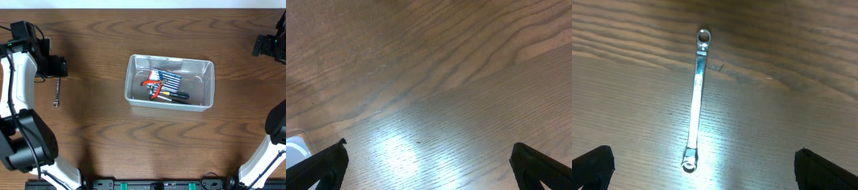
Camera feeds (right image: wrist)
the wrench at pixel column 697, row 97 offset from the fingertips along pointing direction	12 cm.
